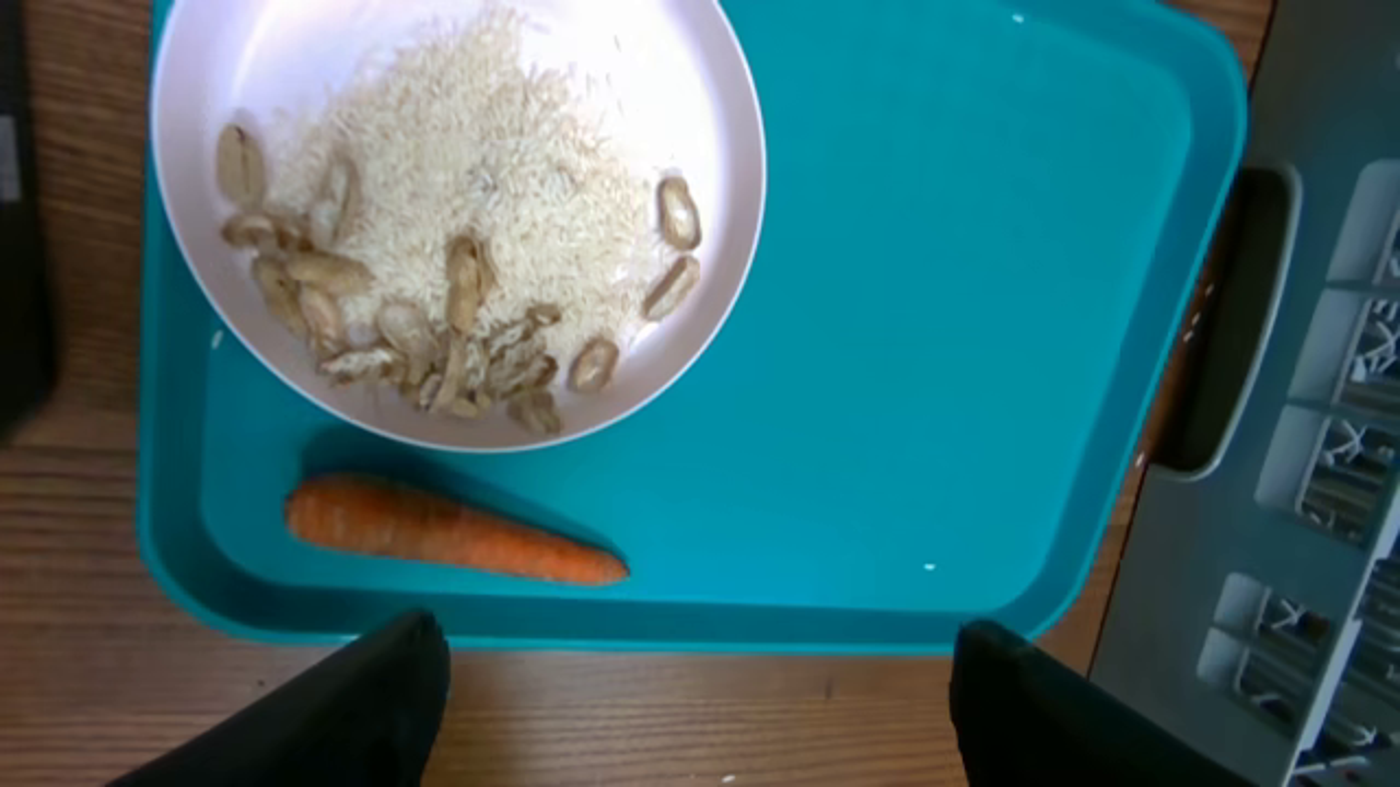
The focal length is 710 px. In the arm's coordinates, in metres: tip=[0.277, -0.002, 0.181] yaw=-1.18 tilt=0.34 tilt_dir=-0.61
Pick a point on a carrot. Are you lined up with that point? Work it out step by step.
Carrot: at (362, 514)
Where the gripper would land: (560, 358)
Error right in the image ≈ -0.070 m
Error up in the image ≈ -0.047 m
Image right, in the arm's axes = (cos(yaw), sin(yaw)) = (cos(-1.18), sin(-1.18)) = (0.381, -0.925)
Image up, in the arm's axes = (-sin(yaw), cos(yaw)) = (0.925, 0.381)
Move = error right · image right + error up · image up = -0.070 · (0.381, -0.925) + (-0.047) · (0.925, 0.381) = (-0.070, 0.047) m
New position = tip + move = (0.277, -0.002) + (-0.070, 0.047) = (0.207, 0.045) m
Distance to move = √((-0.070)² + 0.047²) = 0.084 m
Lined up (within 0.02 m)? 0.084 ≥ 0.02, so no
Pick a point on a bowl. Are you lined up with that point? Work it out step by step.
Bowl: at (254, 55)
Where the gripper would land: (560, 358)
Error right in the image ≈ -0.086 m
Error up in the image ≈ 0.097 m
Image right, in the arm's axes = (cos(yaw), sin(yaw)) = (cos(-1.18), sin(-1.18)) = (0.381, -0.925)
Image up, in the arm's axes = (-sin(yaw), cos(yaw)) = (0.925, 0.381)
Move = error right · image right + error up · image up = -0.086 · (0.381, -0.925) + 0.097 · (0.925, 0.381) = (0.057, 0.117) m
New position = tip + move = (0.277, -0.002) + (0.057, 0.117) = (0.334, 0.115) m
Distance to move = √(0.057² + 0.117²) = 0.130 m
Lined up (within 0.02 m)? 0.130 ≥ 0.02, so no
